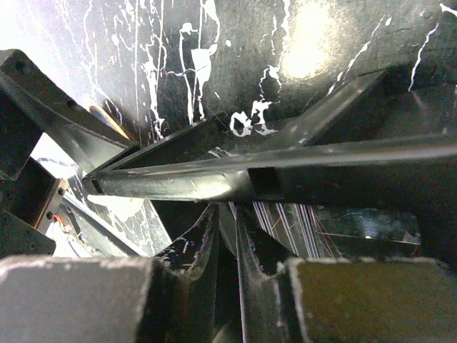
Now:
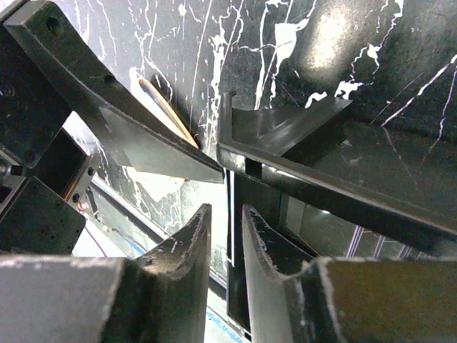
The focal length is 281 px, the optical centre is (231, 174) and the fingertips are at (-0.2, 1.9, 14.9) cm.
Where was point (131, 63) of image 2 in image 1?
[83, 90]
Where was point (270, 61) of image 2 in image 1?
[193, 85]
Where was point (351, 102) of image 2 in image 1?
[266, 120]
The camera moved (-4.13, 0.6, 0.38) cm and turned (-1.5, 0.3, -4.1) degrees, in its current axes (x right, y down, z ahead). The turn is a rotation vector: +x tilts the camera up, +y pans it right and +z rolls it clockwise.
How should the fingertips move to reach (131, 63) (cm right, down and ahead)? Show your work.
Match in image 1: (83, 90)
Lens distortion: small
With the camera's turn undone = (83, 90) rotated by (1.5, -0.3, 4.1) degrees = (87, 71)
Disparity in x = 87 - 131 = -44 px
Pixels from centre = 87 - 231 = -144 px
Depth = (focal length × move right - pixels from centre × move ahead) / disparity = (281 × (-4.13) - (-144) × 0.38) / (-44) = (-1160.53 - (-54.72)) / (-44) = -1105.81 / (-44) = 25.1 cm
Right of the camera = (x - centre x) × depth / focal length = (131 - 231) × 25.1 / 281 = -8.9 cm
Down from the camera = (y - centre y) × depth / focal length = (63 - 174) × 25.1 / 281 = -9.9 cm
Offset = (right, down, depth) - fingertips = (-8.9, -9.9, 25.1) - (-0.2, 1.9, 14.9) = (-8.7, -11.8, 10.2) cm
Between the fingers? no
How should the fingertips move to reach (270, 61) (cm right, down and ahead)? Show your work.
Match in image 1: (193, 85)
Lens distortion: small
With the camera's turn undone = (193, 85) rotated by (1.5, -0.3, 4.1) degrees = (198, 74)
Disparity in x = 198 - 270 = -72 px
Pixels from centre = 198 - 231 = -33 px
Depth = (focal length × move right - pixels from centre × move ahead) / disparity = (281 × (-4.13) - (-33) × 0.38) / (-72) = (-1160.53 - (-12.54)) / (-72) = -1147.99 / (-72) = 15.9 cm
Right of the camera = (x - centre x) × depth / focal length = (270 - 231) × 15.9 / 281 = 2.2 cm
Down from the camera = (y - centre y) × depth / focal length = (61 - 174) × 15.9 / 281 = -6.4 cm
Offset = (right, down, depth) - fingertips = (2.2, -6.4, 15.9) - (-0.2, 1.9, 14.9) = (2.4, -8.3, 1.0) cm
Between the fingers? no
